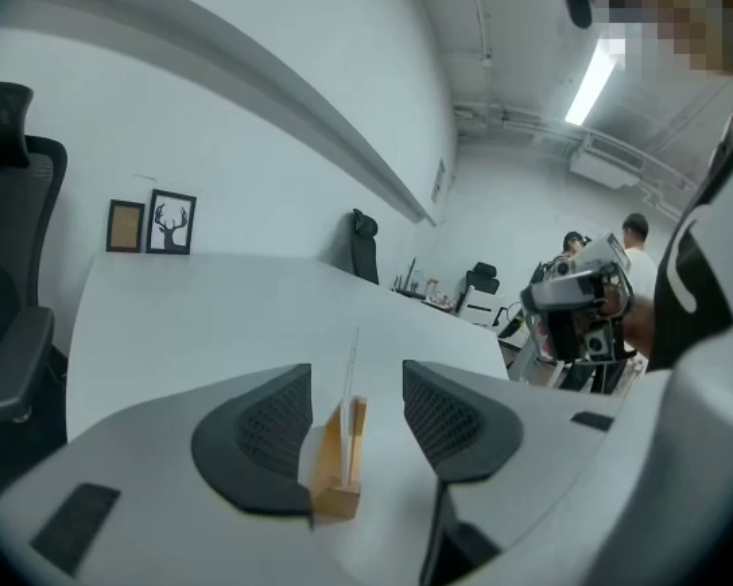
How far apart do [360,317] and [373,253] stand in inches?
39.62

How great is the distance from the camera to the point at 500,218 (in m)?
2.444

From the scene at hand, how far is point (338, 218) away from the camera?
1.189 m

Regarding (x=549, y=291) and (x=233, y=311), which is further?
(x=233, y=311)

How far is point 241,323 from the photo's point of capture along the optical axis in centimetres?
34.3

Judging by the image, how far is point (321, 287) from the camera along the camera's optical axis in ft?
2.261

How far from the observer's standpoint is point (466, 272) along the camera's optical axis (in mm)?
2683

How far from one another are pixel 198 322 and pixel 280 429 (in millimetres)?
333

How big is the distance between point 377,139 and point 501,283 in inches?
99.72

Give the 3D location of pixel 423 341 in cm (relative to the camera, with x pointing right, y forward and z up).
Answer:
(14.6, 51.0, -12.6)

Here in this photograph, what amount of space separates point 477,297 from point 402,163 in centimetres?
106.7

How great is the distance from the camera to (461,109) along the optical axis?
5.996 feet

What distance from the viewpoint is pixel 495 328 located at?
2.618 metres

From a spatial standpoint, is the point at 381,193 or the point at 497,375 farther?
the point at 381,193

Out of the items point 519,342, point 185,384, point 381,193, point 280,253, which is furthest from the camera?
point 519,342

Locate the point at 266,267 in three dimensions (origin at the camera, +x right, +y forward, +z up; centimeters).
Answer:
(-37.7, 70.9, 9.2)

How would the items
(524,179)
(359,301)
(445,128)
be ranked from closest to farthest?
(359,301)
(445,128)
(524,179)

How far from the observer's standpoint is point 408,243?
241.2cm

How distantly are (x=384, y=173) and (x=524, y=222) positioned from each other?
2294 millimetres

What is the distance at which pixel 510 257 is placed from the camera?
8.064ft

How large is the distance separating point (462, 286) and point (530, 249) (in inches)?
42.53

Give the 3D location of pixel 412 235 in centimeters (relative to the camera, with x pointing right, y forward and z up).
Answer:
(58.3, 243.1, 71.8)

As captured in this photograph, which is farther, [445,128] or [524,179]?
[524,179]
